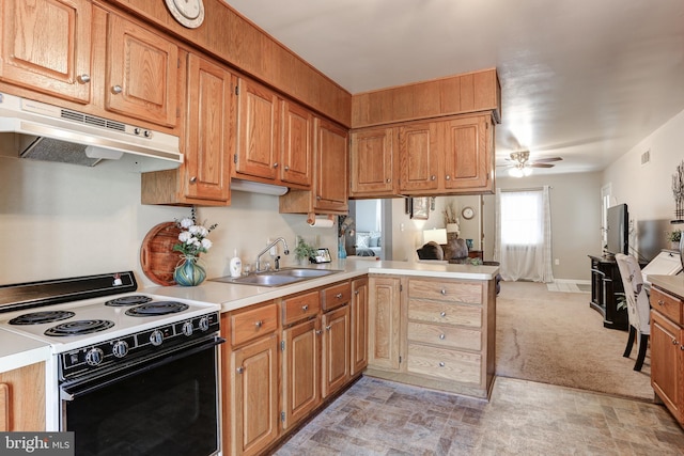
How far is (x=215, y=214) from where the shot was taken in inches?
95.9

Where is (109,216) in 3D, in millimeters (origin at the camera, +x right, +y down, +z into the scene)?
(-1177, -60, 1873)

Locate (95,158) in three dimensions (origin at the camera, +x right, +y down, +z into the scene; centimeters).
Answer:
(-111, -31, 167)

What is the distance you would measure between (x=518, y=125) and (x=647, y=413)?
122 inches

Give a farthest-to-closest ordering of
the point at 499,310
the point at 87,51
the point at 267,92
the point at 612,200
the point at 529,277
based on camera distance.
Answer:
the point at 529,277 > the point at 612,200 > the point at 499,310 > the point at 267,92 > the point at 87,51

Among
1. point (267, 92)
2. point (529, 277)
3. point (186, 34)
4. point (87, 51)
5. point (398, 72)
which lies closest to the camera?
point (87, 51)

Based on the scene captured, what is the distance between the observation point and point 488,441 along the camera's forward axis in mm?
2168

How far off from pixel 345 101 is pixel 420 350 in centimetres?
223

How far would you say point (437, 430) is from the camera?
228cm

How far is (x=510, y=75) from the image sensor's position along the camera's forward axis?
296 centimetres

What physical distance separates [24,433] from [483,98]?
10.4 feet

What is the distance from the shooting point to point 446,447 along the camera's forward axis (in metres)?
2.10

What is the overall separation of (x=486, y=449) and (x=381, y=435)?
0.60 metres

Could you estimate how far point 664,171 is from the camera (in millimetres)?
4273

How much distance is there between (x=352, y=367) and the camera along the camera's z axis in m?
2.85

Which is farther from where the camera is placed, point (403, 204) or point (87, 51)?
point (403, 204)

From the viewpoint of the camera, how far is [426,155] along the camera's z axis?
10.4 feet

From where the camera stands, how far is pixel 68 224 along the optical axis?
171 centimetres

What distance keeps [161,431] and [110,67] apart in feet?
4.91

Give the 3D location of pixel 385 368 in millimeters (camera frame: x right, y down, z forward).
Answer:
(356, 1161, 3043)

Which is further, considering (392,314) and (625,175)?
(625,175)

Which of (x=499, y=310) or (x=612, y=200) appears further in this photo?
(x=612, y=200)

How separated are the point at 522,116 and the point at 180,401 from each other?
4113mm
